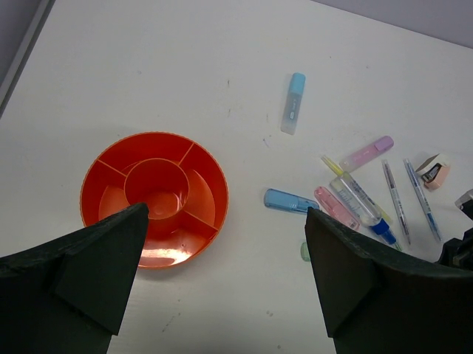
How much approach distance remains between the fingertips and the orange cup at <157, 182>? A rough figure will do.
I'd say 5 inches.
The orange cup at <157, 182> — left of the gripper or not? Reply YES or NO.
YES
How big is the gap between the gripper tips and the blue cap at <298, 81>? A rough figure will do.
About 16 inches from the blue cap at <298, 81>.
